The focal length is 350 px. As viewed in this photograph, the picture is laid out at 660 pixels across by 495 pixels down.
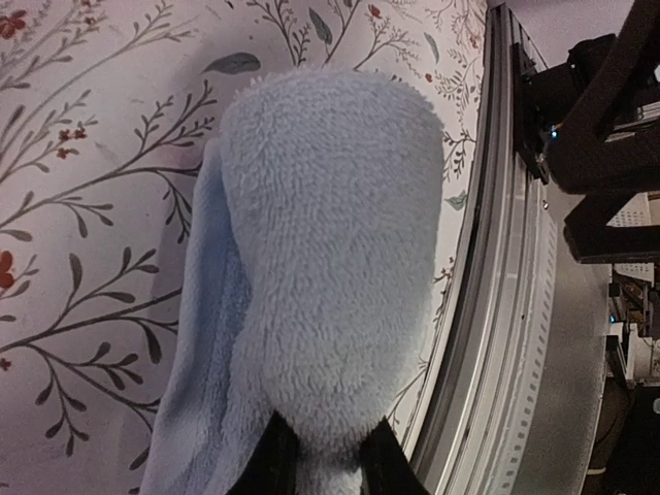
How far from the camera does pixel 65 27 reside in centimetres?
8.6

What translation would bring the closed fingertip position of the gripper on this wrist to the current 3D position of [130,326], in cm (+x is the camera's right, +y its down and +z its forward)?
(-6.1, -2.6, 0.1)

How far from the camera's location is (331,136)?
0.075 meters

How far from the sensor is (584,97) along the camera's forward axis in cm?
6.9

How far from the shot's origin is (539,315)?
0.268 metres

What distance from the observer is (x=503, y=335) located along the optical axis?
0.742 ft

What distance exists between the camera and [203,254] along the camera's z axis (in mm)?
98

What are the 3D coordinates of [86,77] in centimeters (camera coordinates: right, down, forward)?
(-8.2, -5.6, 9.2)

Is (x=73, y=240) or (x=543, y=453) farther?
(x=543, y=453)

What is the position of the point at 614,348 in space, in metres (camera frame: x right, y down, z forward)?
(0.530, 0.194, 0.479)

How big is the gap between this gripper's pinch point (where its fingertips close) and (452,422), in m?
0.134

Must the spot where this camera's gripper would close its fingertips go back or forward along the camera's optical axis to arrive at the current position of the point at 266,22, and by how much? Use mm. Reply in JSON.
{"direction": "forward", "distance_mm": 46}

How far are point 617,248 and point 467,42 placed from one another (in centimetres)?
25.8

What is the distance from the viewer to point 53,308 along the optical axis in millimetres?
81

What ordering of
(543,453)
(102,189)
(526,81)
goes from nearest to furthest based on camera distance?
1. (102,189)
2. (543,453)
3. (526,81)

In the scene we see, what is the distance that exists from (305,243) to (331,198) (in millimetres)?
11

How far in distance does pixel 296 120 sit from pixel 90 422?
105mm

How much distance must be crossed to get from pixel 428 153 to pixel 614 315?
0.786 meters

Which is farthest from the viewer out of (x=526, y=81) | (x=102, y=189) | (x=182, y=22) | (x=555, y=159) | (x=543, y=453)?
(x=526, y=81)

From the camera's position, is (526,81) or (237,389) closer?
(237,389)

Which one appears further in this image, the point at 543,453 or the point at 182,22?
the point at 543,453

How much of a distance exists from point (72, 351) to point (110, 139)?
68mm

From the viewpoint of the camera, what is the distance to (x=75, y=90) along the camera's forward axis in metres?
0.090

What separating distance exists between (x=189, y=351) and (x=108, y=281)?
33 mm

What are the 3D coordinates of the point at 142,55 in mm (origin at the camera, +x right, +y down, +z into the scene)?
(-68, -69, 105)

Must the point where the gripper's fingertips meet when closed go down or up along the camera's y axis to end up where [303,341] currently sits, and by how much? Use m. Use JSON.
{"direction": "up", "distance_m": 0.031}

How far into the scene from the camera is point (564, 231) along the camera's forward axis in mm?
104
